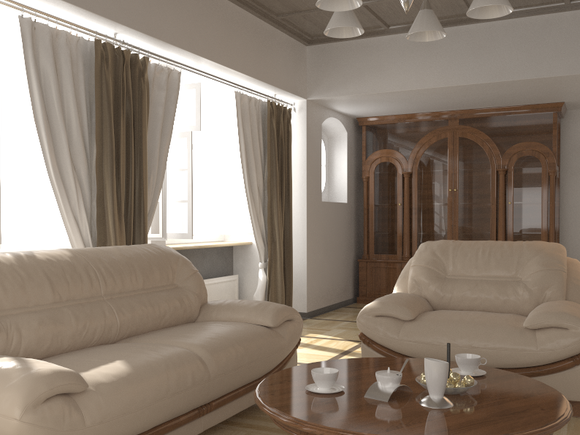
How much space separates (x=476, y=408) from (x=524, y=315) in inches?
77.8

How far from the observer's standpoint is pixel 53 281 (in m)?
2.90

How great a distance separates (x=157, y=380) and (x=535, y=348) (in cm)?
205

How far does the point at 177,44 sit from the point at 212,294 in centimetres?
277

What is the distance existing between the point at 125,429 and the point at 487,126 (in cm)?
612

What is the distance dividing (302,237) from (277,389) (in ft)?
14.5

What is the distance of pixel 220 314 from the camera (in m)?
3.70

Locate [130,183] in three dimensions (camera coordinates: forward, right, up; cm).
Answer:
(443, -109, 23)

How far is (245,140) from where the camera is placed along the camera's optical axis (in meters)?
6.06

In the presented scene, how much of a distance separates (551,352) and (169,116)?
3126mm

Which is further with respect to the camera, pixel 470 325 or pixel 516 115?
pixel 516 115

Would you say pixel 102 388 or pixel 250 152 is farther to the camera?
pixel 250 152

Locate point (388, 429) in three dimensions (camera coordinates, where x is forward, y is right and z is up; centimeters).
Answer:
(199, 31, -65)

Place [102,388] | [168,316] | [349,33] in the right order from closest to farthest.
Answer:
[102,388] < [349,33] < [168,316]

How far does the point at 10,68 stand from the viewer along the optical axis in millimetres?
4629

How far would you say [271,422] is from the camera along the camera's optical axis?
3.29 metres

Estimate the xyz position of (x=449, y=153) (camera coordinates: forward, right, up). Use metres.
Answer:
(7.62, 1.86, 0.75)

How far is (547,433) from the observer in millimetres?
2014

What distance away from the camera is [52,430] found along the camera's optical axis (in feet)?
6.66

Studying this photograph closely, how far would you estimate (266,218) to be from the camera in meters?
6.46

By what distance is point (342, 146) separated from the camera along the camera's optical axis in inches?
313

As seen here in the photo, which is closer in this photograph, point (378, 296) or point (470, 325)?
point (470, 325)

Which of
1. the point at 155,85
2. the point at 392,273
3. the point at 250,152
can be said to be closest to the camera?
the point at 155,85
